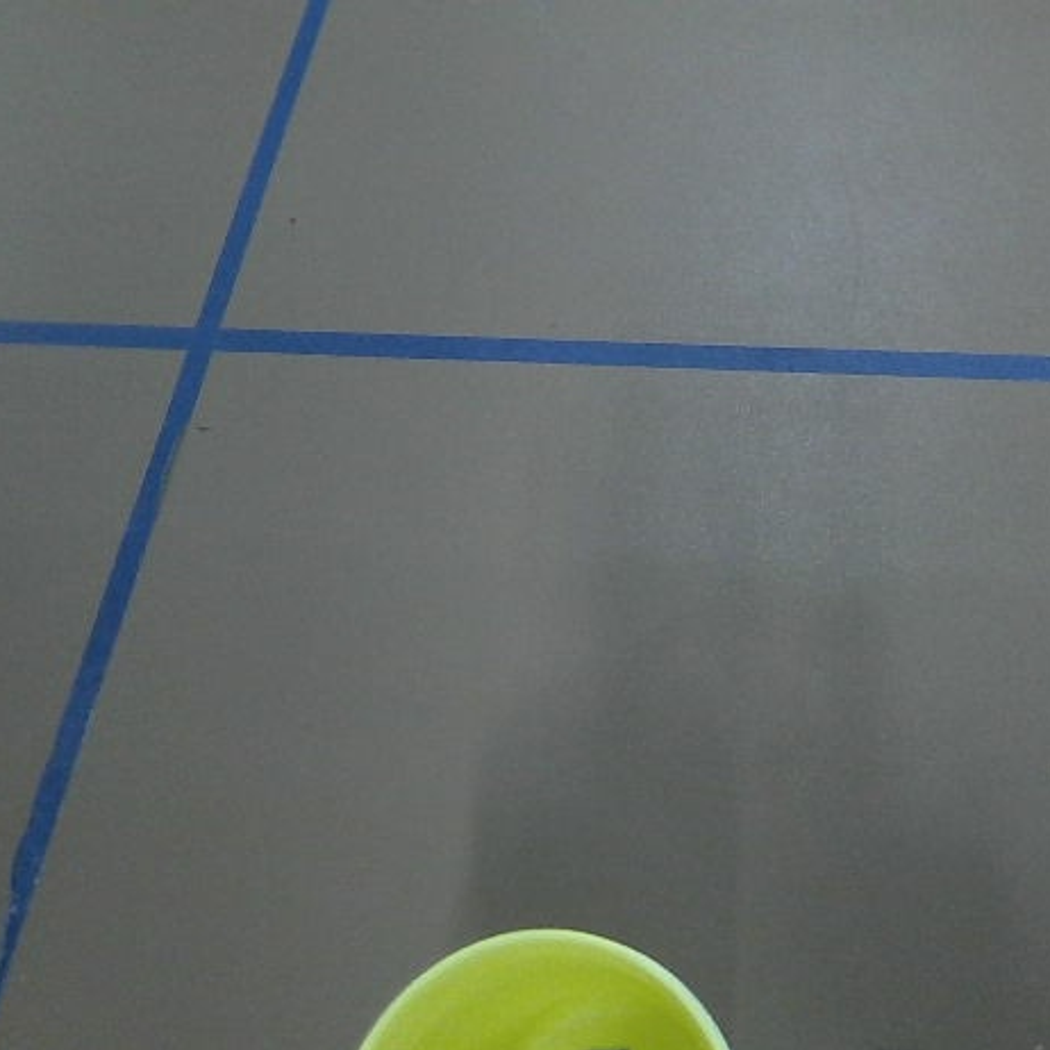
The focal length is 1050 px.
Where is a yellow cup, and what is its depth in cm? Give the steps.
Pixel: (539, 1023)
Edge pixels: (385, 1010), (705, 1010)
Size in the image = 705 - 385 = 320 px
Real size ≈ 6.4 cm
Depth = focal length * real size / size in the image = 1050 * 6.4 / 320 = 21.0 cm
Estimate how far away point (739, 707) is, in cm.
32.4
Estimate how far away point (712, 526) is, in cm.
34.9
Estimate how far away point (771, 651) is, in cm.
33.0
